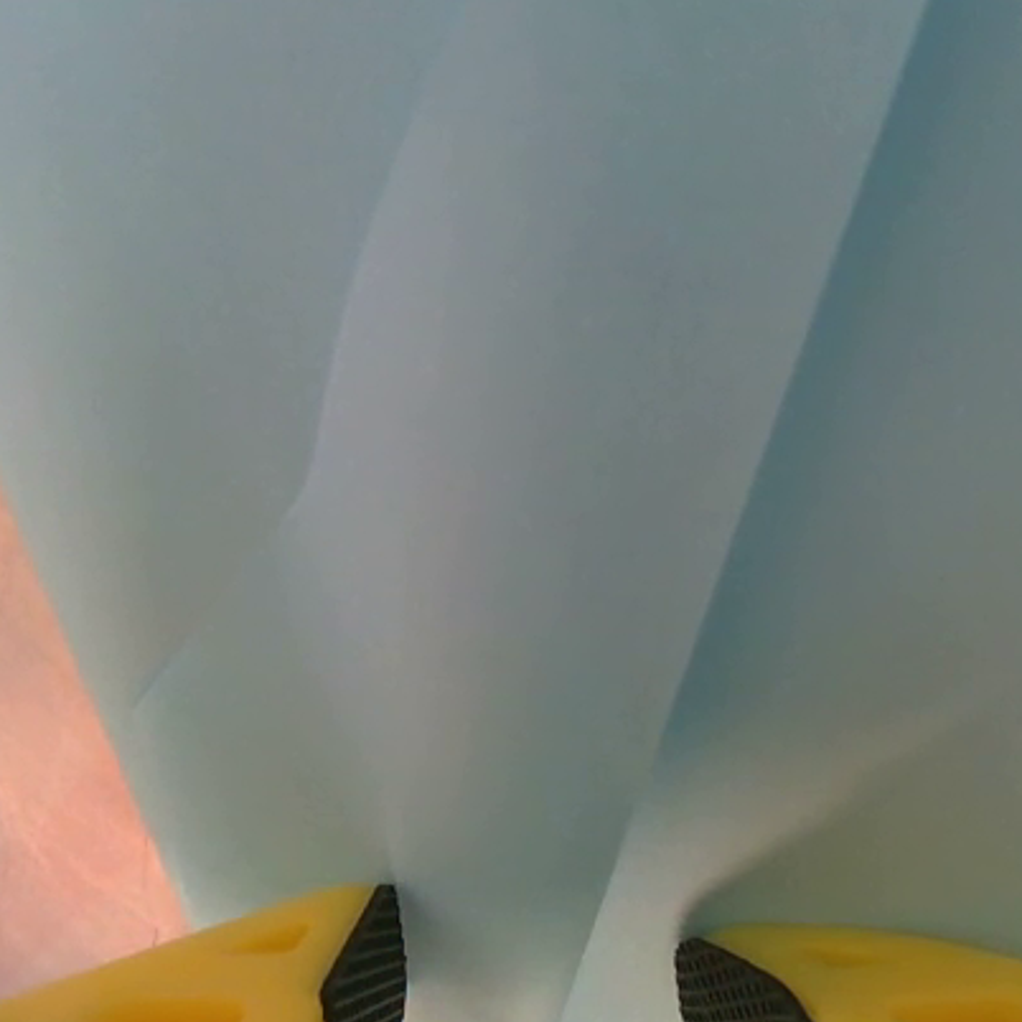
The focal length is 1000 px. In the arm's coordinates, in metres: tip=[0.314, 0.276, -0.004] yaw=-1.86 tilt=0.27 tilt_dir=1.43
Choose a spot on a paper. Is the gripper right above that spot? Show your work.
Paper: at (575, 550)
Where the gripper would land: (570, 932)
Error right in the picture ≈ 0.002 m
Error up in the picture ≈ 0.043 m
Picture right, in the arm's axes = (cos(yaw), sin(yaw)) = (cos(-1.86), sin(-1.86)) = (-0.285, -0.958)
Picture up, in the arm's axes = (-sin(yaw), cos(yaw)) = (0.958, -0.285)
Move = error right * picture right + error up * picture up = 0.002 * (-0.285, -0.958) + 0.043 * (0.958, -0.285) = (0.041, -0.014) m
Target = tip + move = (0.314, 0.276) + (0.041, -0.014) = (0.355, 0.262) m
Distance to move = sqrt(0.041^2 + (-0.014)^2) = 0.043 m
Lined up (within 0.02 m)? 0.043 >= 0.02, so no
